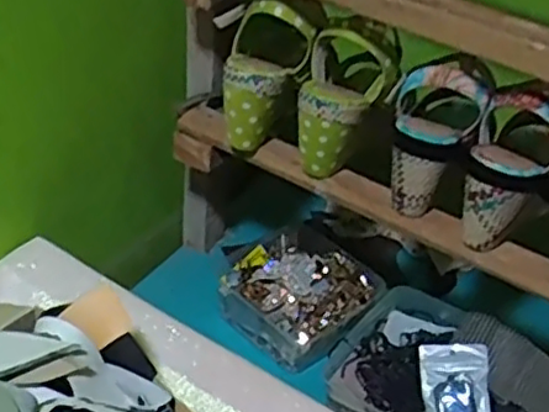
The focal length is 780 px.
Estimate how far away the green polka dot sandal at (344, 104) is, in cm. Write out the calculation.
Opposite edges: (369, 19), (319, 178)
Actual span ≈ 15.7 cm
Span in pixels = sqrt((369 - 319)^2 + (178 - 19)^2) = 167 px
Depth = focal length * actual span / span in pixels = 780 * 15.7 / 167 = 73.3 cm
